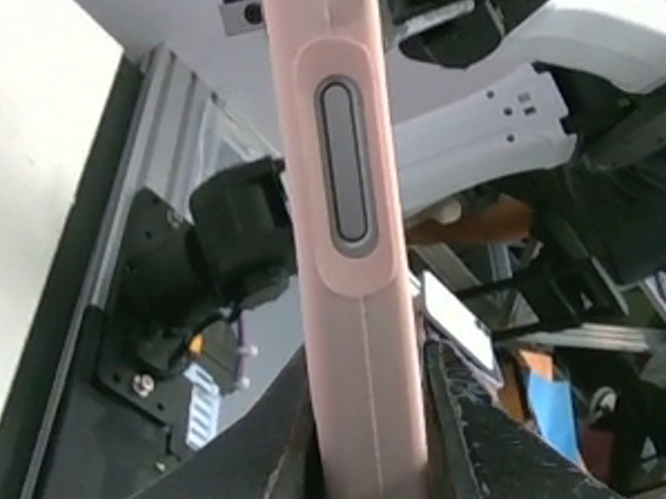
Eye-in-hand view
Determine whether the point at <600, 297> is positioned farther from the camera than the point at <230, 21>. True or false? true
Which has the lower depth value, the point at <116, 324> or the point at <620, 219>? That's the point at <116, 324>.
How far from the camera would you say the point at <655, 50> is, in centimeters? Maybe 49.8cm.
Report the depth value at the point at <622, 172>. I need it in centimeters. 209.0cm, roughly.
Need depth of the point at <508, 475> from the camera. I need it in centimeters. The depth is 8.5cm.
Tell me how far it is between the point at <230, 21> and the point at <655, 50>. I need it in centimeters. The distance is about 32.9cm.
